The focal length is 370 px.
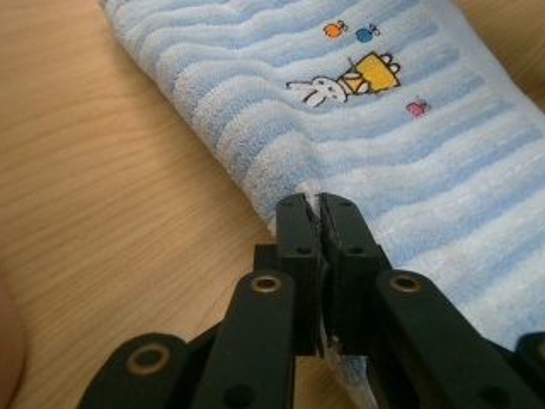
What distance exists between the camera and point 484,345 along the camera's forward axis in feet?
0.176

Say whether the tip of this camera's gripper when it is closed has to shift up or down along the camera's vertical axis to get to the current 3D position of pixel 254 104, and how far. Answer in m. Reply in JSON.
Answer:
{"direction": "up", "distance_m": 0.047}

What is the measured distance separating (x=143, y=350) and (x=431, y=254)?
0.111 meters

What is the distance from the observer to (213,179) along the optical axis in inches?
6.28

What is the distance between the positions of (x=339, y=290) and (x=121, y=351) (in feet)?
0.146

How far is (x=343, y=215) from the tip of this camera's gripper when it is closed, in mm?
20

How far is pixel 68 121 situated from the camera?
17.3cm

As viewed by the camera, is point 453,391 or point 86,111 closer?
point 453,391

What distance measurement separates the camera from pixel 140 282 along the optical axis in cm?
13.2

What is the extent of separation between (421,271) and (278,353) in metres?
0.092

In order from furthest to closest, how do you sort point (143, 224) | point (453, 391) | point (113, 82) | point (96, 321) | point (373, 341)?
point (113, 82) → point (143, 224) → point (96, 321) → point (373, 341) → point (453, 391)

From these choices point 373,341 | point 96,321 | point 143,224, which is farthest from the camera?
point 143,224

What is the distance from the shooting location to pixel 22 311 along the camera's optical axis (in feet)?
0.407

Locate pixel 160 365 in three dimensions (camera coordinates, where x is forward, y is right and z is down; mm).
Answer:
(55, -17, 24)

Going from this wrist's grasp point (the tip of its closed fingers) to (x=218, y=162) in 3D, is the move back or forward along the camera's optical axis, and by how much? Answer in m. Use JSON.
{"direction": "forward", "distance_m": 0.051}

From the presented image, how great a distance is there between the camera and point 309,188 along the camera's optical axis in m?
0.124

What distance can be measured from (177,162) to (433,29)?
0.158 meters

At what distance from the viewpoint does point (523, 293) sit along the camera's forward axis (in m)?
0.129

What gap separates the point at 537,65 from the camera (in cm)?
22.5

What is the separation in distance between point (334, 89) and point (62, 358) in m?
0.161

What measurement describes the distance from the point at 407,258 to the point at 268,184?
0.056m

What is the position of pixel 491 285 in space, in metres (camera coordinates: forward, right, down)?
(0.131, 0.078, 0.029)

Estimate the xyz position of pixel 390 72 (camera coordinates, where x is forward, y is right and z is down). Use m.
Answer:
(0.194, 0.062, -0.070)

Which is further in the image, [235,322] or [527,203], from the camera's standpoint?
[527,203]

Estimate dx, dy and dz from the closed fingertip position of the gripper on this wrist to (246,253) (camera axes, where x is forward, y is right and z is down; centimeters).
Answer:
(2.8, -2.0, 1.1)

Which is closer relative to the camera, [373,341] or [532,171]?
[373,341]

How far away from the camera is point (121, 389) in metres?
0.050
